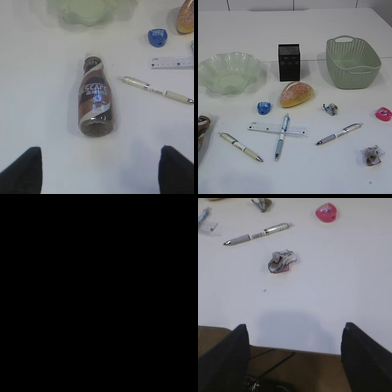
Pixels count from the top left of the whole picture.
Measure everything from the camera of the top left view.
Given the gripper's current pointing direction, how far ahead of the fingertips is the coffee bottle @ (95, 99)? Something like 0.249 m.
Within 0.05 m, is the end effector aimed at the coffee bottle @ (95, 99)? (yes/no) No.
